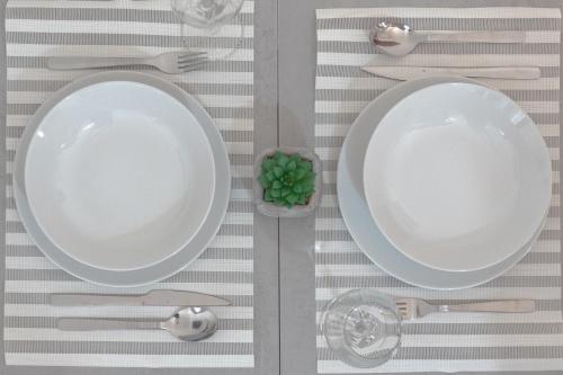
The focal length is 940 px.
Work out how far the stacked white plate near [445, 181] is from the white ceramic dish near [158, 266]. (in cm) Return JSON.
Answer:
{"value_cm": 37}
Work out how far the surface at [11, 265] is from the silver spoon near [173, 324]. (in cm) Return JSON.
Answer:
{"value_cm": 22}
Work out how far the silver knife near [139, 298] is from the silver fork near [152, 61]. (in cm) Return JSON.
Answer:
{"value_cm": 30}
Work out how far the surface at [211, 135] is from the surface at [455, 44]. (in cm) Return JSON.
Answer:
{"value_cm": 33}
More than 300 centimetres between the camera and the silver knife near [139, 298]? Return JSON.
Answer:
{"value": false}
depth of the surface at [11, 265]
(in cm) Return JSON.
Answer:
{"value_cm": 118}
